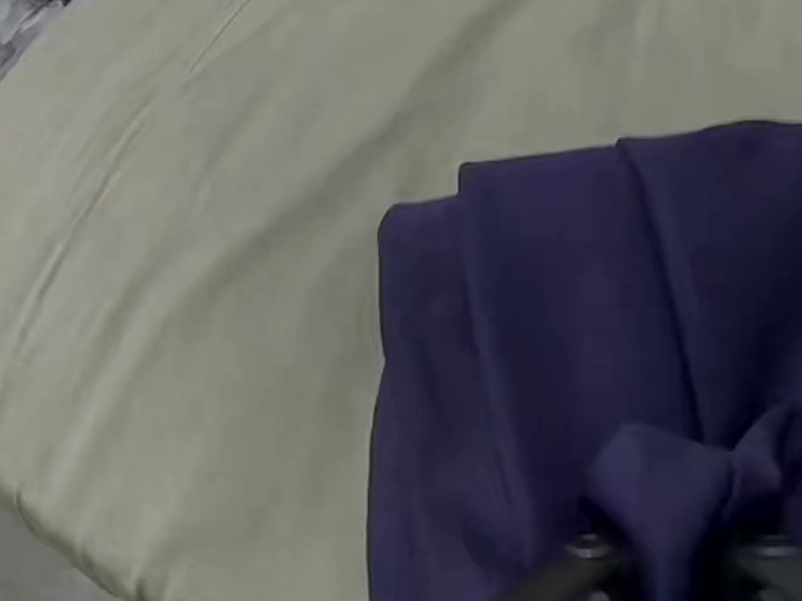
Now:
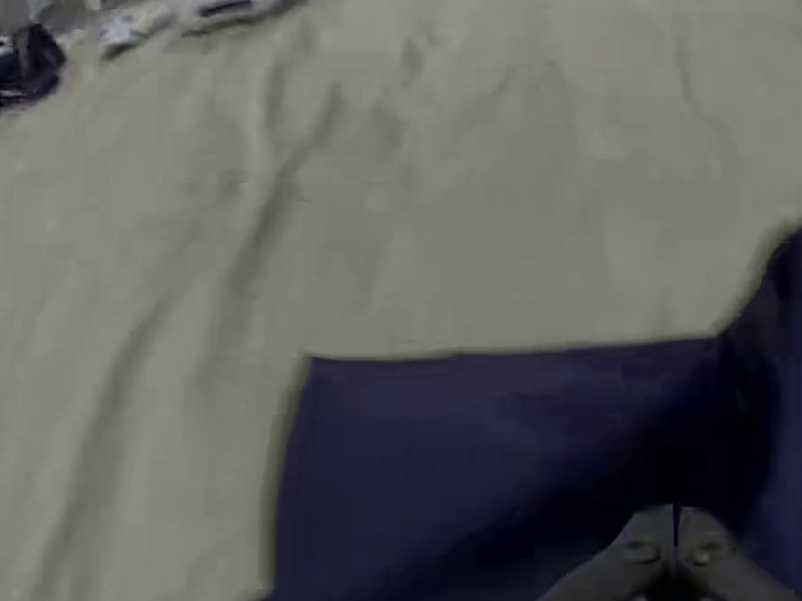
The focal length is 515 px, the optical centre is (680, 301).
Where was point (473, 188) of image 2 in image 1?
out of view
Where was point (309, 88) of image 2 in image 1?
out of view
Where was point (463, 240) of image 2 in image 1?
out of view
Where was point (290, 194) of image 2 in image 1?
out of view
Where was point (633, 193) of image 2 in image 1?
out of view
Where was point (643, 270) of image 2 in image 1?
out of view
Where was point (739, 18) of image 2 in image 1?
out of view
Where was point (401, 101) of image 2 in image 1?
out of view
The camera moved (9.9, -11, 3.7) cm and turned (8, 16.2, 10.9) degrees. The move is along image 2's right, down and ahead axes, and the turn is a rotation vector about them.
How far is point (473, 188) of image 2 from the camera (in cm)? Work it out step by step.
Match in image 1: out of view, so can't triangulate
Estimated depth ≈ 29.7 cm
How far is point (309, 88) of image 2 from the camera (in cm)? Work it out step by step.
Match in image 1: out of view, so can't triangulate
Estimated depth ≈ 33.8 cm
